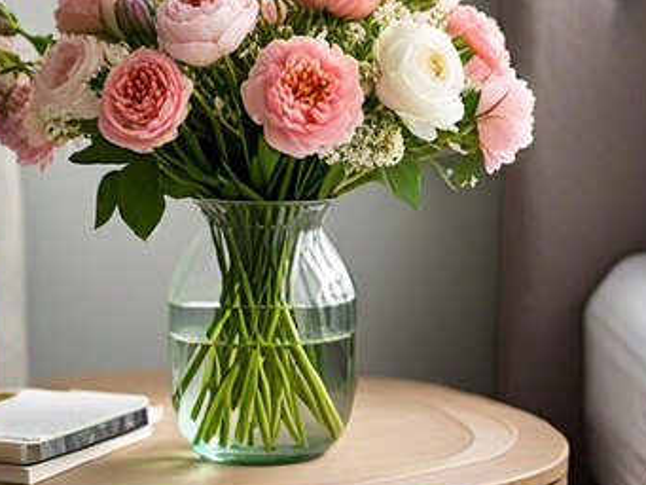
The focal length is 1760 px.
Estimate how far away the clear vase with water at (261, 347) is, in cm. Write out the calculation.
Opposite edges: (261, 203), (261, 463)
True size: about 21.8 cm
Size in pixels = 463 - 203 = 260 px
Depth = focal length * true size / size in pixels = 1760 * 21.8 / 260 = 147.6 cm
